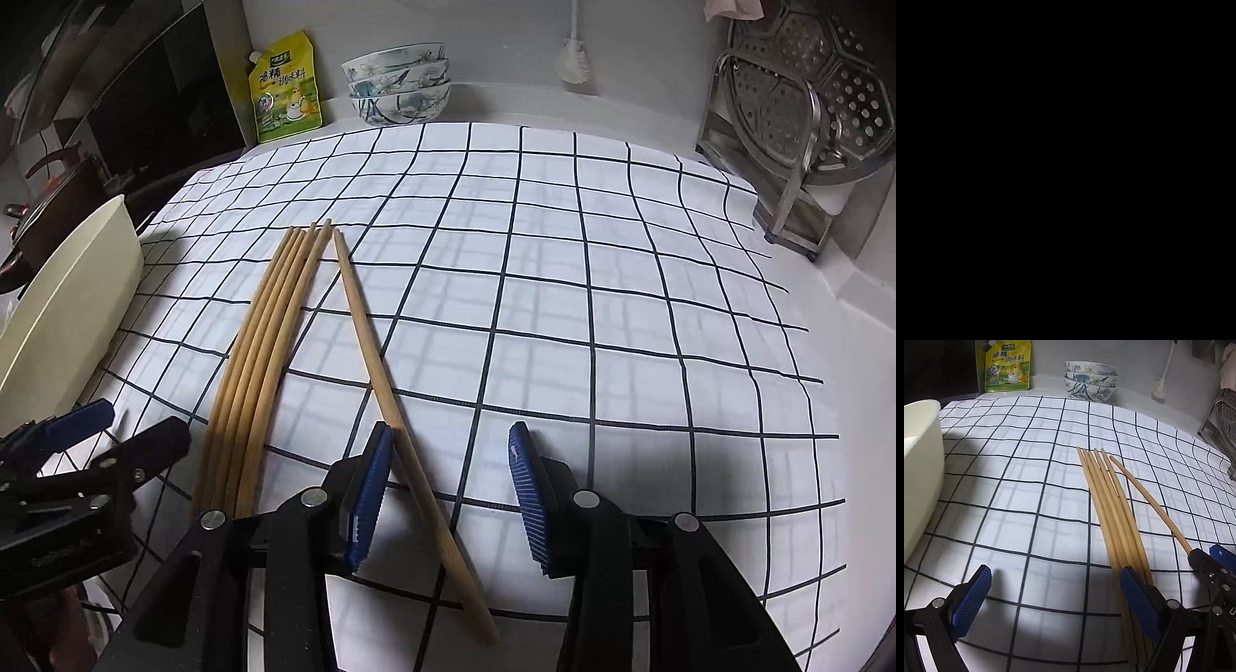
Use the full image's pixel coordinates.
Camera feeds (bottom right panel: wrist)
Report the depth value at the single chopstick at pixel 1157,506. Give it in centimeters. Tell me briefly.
Estimated at 18.5 centimeters.

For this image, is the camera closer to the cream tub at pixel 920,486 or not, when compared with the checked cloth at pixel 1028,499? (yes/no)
yes

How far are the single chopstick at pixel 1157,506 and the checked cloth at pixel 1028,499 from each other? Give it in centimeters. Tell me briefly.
14.1 centimeters

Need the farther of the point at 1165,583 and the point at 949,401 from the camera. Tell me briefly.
The point at 949,401 is farther.

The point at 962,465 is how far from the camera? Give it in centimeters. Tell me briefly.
Its depth is about 18.1 centimeters.

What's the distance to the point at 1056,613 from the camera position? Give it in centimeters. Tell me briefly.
It's 10.6 centimeters away.

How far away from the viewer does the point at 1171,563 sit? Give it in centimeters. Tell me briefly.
14.5 centimeters.

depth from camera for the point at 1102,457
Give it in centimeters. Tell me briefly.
Looks like 22.3 centimeters.

